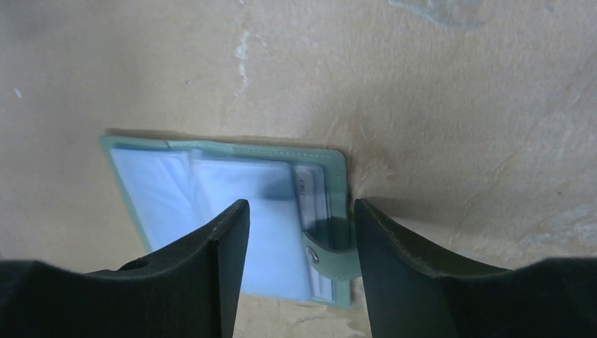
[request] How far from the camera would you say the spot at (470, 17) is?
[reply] 0.101 m
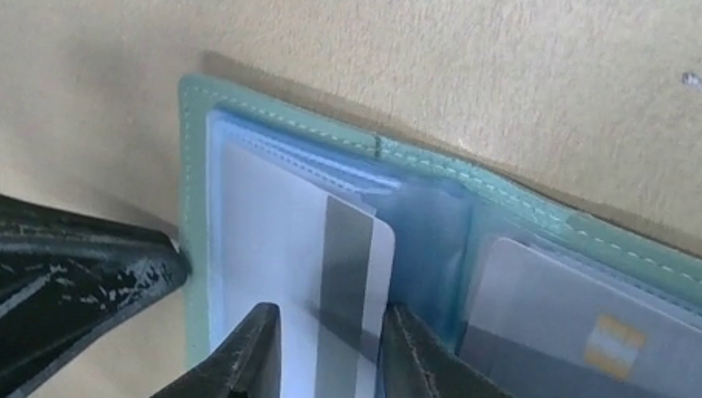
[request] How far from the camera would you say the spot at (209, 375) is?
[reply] 0.098 m
